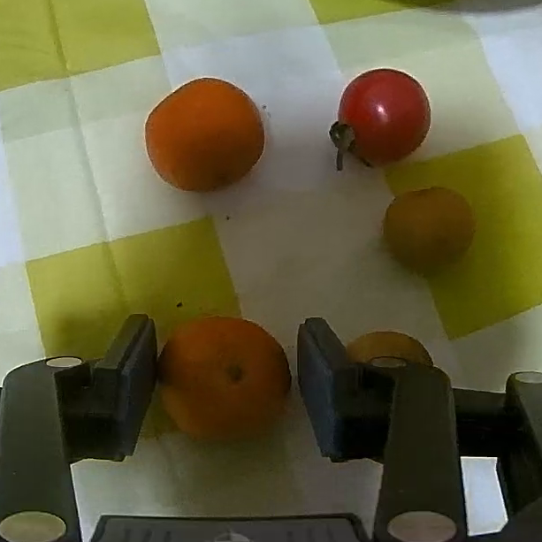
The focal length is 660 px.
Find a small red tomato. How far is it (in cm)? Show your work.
Location: (382, 120)
Edge pixels: (375, 70), (383, 163)
Size in pixels = √((383 - 375)² + (163 - 70)²) = 93 px
Actual size ≈ 2.8 cm
Distance from the camera = focal length · actual size / size in pixels = 660 · 2.8 / 93 = 19.9 cm
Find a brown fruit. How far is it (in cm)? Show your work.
Location: (426, 224)
Edge pixels: (416, 190), (442, 268)
Size in pixels = √((442 - 416)² + (268 - 190)²) = 82 px
Actual size ≈ 2.4 cm
Distance from the camera = focal length · actual size / size in pixels = 660 · 2.4 / 82 = 19.3 cm
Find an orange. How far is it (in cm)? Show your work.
Location: (225, 376)
Edge pixels: (216, 316), (232, 438)
Size in pixels = √((232 - 216)² + (438 - 316)²) = 123 px
Actual size ≈ 2.9 cm
Distance from the camera = focal length · actual size / size in pixels = 660 · 2.9 / 123 = 15.6 cm
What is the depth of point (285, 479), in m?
0.164
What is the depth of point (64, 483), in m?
0.070
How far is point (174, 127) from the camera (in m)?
0.175
